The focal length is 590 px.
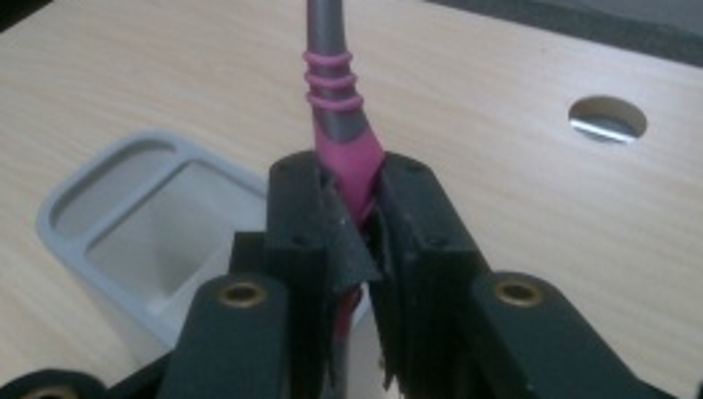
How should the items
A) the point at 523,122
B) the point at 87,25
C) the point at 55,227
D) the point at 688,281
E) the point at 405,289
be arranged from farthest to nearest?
the point at 87,25 > the point at 523,122 > the point at 688,281 > the point at 55,227 > the point at 405,289

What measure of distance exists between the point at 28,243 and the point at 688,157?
0.437 metres

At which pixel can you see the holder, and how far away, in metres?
[136,227], 0.260 metres

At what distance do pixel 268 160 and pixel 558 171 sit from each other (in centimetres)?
19.4

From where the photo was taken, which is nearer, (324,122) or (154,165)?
(324,122)

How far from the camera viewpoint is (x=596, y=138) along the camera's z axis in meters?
0.417

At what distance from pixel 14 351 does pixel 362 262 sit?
32.3 centimetres

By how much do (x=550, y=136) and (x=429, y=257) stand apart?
36.6 centimetres

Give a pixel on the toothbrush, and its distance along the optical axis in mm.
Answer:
[332,84], 92 mm

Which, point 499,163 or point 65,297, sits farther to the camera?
point 499,163

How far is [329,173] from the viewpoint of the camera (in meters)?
0.096

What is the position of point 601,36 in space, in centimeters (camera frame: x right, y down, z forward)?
(62.0, -40.9, 150.3)

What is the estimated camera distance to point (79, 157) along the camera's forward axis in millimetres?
428

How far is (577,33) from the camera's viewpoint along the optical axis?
152.0 cm

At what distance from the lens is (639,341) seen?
0.318 meters

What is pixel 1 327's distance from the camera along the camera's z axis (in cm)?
33.7

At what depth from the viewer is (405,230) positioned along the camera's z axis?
81mm

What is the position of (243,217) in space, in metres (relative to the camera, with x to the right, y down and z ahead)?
(-0.051, 0.008, 0.276)

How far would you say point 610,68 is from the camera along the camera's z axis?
45.8 centimetres
